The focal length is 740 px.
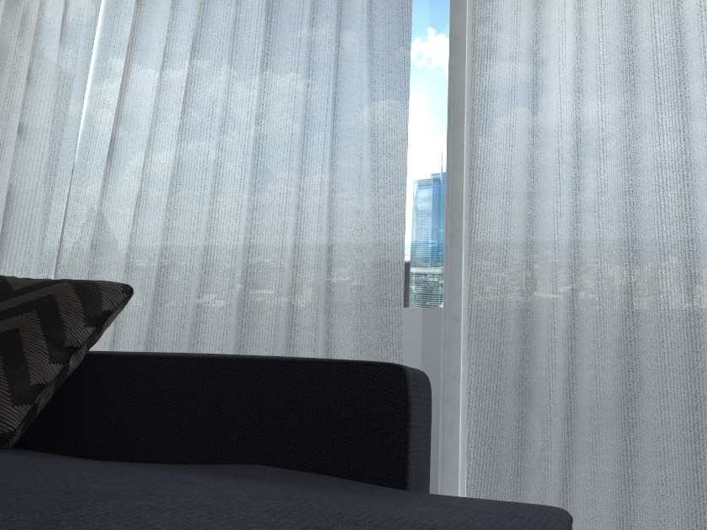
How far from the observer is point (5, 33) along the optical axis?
2.63 meters

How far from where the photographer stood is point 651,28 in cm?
187

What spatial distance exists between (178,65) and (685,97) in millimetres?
1530

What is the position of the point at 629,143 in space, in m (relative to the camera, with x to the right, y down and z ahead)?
(0.67, -0.29, 1.77)

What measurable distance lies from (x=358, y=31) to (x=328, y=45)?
0.33 feet

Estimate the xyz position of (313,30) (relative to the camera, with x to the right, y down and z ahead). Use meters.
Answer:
(-0.12, -0.71, 2.20)

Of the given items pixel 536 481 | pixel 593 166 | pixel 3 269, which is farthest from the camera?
pixel 3 269

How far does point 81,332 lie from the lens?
139cm

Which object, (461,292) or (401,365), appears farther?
(461,292)

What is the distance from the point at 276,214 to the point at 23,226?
88cm

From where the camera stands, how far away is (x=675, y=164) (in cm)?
176

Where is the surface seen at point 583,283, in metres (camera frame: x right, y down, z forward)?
(0.55, 0.04, 1.77)

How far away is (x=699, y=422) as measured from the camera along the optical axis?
162 cm

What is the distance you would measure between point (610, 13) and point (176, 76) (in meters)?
1.34

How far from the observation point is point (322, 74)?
86.6 inches

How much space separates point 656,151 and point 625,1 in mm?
400

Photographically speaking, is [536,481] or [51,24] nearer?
[536,481]

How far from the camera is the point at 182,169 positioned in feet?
7.30

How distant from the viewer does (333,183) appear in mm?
2040

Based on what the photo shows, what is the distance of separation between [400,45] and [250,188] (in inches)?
23.6

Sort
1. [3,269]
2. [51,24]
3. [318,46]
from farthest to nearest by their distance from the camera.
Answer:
[51,24] → [3,269] → [318,46]

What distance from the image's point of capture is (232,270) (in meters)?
2.18

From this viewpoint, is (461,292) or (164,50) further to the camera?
(164,50)
